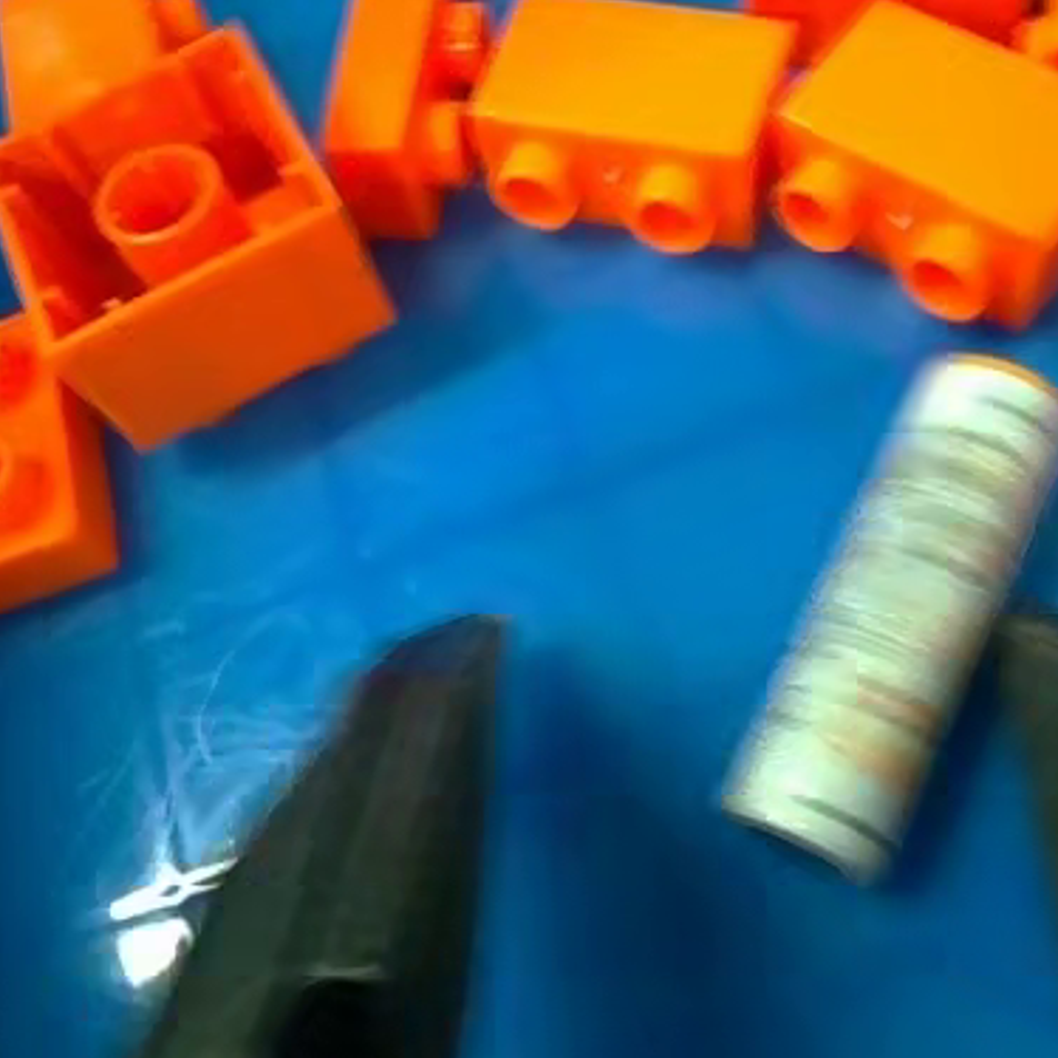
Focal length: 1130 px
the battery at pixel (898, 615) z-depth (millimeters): 96
